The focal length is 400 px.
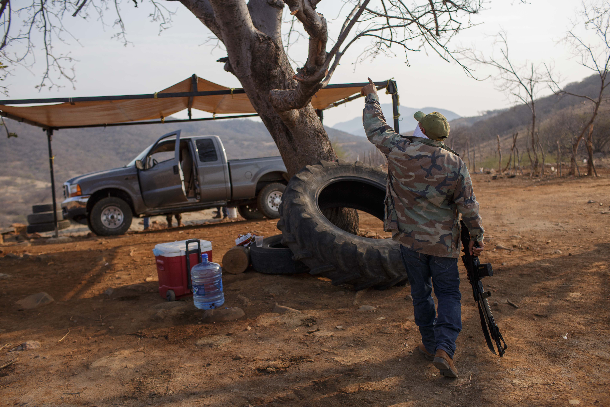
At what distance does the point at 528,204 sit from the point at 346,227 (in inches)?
223

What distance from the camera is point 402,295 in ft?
13.4

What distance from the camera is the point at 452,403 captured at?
7.34 ft

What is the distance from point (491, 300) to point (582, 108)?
48475 mm

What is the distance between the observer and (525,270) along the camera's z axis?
455 centimetres

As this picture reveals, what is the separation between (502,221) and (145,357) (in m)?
6.63

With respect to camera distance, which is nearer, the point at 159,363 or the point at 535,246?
the point at 159,363

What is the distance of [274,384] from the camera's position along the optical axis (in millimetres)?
2519

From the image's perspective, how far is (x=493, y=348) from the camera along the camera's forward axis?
2656 mm

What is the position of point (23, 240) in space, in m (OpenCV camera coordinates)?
(-7.07, 0.92, 10.01)

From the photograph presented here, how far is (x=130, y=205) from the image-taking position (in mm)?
9481

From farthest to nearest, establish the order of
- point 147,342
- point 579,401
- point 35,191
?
point 35,191
point 147,342
point 579,401

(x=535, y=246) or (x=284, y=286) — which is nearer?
(x=284, y=286)

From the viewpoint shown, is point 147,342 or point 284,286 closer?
point 147,342

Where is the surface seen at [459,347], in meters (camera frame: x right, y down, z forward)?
(1.13, 1.05, 2.92)

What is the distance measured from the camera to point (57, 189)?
41.1m

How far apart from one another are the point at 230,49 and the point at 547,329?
4.62m

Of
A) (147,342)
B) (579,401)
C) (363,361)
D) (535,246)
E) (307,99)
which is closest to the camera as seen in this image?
(579,401)

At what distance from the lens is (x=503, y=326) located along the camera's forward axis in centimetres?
321

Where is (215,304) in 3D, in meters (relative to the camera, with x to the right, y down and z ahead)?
(-0.89, 1.00, 3.94)

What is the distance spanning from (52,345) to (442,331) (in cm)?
312

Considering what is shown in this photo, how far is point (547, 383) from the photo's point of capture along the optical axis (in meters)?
2.37

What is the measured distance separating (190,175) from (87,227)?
20.5ft
